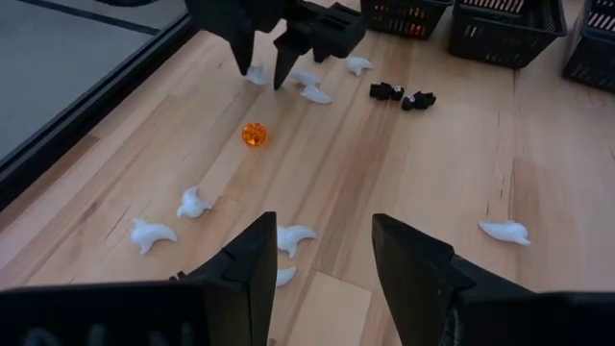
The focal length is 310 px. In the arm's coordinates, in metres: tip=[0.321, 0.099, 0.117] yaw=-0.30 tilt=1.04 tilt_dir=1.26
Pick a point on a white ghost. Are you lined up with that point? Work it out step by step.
White ghost: at (509, 231)
Spot straight below the gripper: (323, 323)
Gap right in the image ≈ 0.144 m
Gap up in the image ≈ 0.063 m
Image right, in the arm's axes = (cos(yaw), sin(yaw)) = (cos(-0.30), sin(-0.30)) = (0.955, -0.296)
Image up, in the arm's axes = (-sin(yaw), cos(yaw)) = (0.296, 0.955)
Move = gap right × image right + gap up × image up = 0.144 × (0.955, -0.296) + 0.063 × (0.296, 0.955) = (0.156, 0.018) m
Target = tip + move = (0.321, 0.099) + (0.156, 0.018) = (0.477, 0.117) m
Distance to move = √(0.156² + 0.018²) = 0.157 m
Lined up (within 0.02 m)? 0.157 ≥ 0.02, so no
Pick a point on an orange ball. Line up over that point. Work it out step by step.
Orange ball: at (255, 131)
Spot straight below the gripper: (323, 323)
Gap right in the image ≈ -0.060 m
Gap up in the image ≈ 0.159 m
Image right, in the arm's axes = (cos(yaw), sin(yaw)) = (cos(-0.30), sin(-0.30)) = (0.955, -0.296)
Image up, in the arm's axes = (-sin(yaw), cos(yaw)) = (0.296, 0.955)
Move = gap right × image right + gap up × image up = -0.060 × (0.955, -0.296) + 0.159 × (0.296, 0.955) = (-0.010, 0.170) m
Target = tip + move = (0.321, 0.099) + (-0.010, 0.170) = (0.311, 0.269) m
Distance to move = √((-0.010)² + 0.170²) = 0.170 m
Lined up to begin with (within 0.02 m)? 0.170 ≥ 0.02, so no
